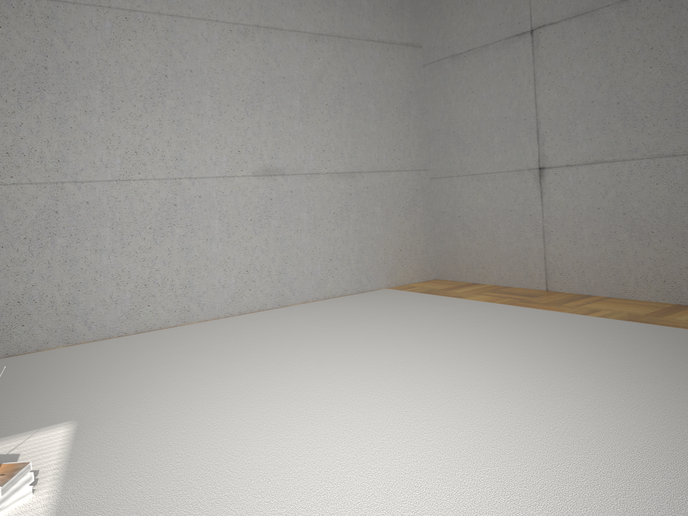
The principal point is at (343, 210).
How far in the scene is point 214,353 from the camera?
12.5 ft

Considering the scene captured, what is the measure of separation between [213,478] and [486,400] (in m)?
1.23

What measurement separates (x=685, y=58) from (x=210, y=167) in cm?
369

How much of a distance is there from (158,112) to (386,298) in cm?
254

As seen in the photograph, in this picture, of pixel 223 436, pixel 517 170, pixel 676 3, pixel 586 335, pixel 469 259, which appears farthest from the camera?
pixel 469 259

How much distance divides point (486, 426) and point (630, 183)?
3.00m

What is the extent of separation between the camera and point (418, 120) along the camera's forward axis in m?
6.34

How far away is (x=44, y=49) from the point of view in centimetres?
426

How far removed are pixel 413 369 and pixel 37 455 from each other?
1.79 meters

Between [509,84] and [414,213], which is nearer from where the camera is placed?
[509,84]

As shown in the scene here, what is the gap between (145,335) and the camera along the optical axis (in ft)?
14.7

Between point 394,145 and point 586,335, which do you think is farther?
point 394,145

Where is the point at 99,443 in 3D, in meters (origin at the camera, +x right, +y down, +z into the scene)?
(-1.00, 0.95, 2.43)

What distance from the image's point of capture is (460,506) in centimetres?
176

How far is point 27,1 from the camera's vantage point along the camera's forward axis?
4202 mm

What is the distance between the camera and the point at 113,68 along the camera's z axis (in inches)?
178

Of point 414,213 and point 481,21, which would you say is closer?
point 481,21

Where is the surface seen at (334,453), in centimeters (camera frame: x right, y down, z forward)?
(-4, 90, 219)

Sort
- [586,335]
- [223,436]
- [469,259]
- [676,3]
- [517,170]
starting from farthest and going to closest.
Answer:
[469,259]
[517,170]
[676,3]
[586,335]
[223,436]

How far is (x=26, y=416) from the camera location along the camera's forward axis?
2820 mm

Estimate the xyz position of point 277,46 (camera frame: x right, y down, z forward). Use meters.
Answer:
(-0.60, -1.48, 5.36)

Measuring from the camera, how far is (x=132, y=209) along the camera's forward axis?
181 inches

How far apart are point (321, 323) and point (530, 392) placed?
207 centimetres
